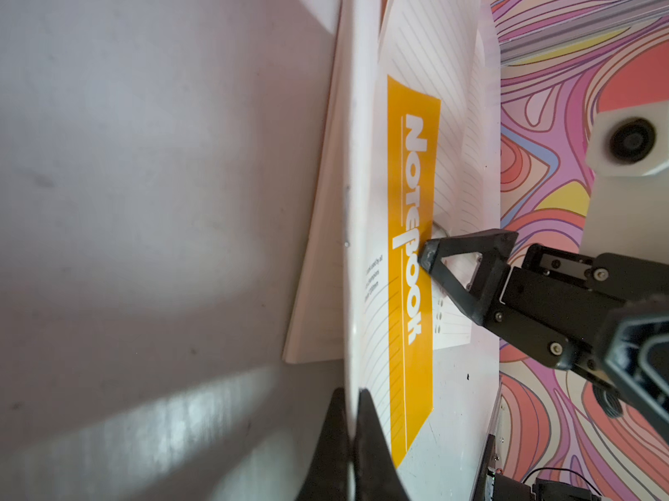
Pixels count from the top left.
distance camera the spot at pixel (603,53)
Somewhere near 540 millimeters.
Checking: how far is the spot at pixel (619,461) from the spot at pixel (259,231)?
Somewhere around 883 millimeters.
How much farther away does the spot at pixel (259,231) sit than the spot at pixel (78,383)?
31 millimeters behind.
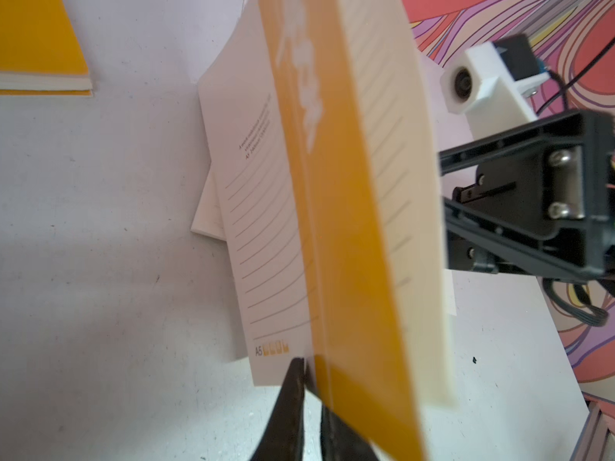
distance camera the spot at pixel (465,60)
Somewhere near 166 millimeters.
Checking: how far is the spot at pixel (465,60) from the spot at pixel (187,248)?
Somewhere around 212 millimeters.
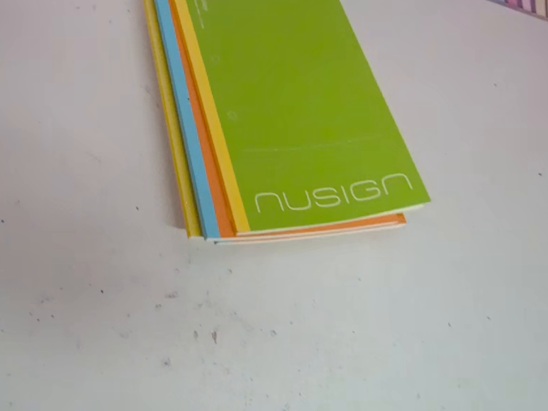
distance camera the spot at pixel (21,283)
Somewhere near 257 millimeters.
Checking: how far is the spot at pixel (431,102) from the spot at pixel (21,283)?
Somewhere around 377 millimeters.
